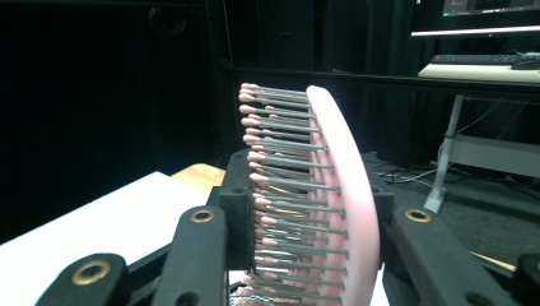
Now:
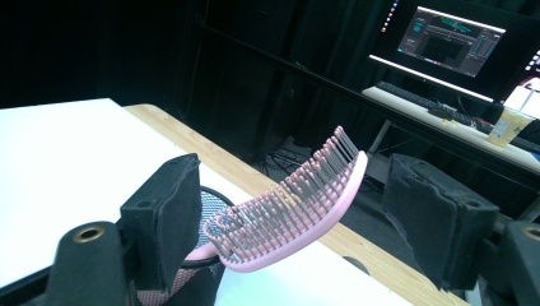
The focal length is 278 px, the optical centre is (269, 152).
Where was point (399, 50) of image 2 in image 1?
[445, 14]
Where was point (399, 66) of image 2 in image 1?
[450, 32]
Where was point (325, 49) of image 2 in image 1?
[358, 45]
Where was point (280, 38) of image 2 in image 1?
[309, 52]
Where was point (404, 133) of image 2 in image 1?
[483, 102]
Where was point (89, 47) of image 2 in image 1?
[139, 124]
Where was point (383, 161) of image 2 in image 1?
[469, 141]
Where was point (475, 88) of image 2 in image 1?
out of view
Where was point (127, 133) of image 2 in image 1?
[180, 205]
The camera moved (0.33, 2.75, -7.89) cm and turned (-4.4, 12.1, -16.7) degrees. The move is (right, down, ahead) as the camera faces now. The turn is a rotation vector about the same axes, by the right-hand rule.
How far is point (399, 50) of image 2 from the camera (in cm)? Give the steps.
Same point in image 1: (445, 14)
Lens distortion: small
Corrected for the turn = (445, 14) rotated by (4.4, -12.1, 16.7) degrees = (407, 49)
Shift in x = 407 − 399 = 8 px, too small to triangulate
Depth ≈ 133.8 cm
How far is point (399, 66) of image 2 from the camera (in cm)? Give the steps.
Same point in image 1: (450, 32)
Lens distortion: small
Corrected for the turn = (450, 32) rotated by (4.4, -12.1, 16.7) degrees = (406, 67)
Shift in x = 406 − 399 = 7 px, too small to triangulate
Depth ≈ 135.7 cm
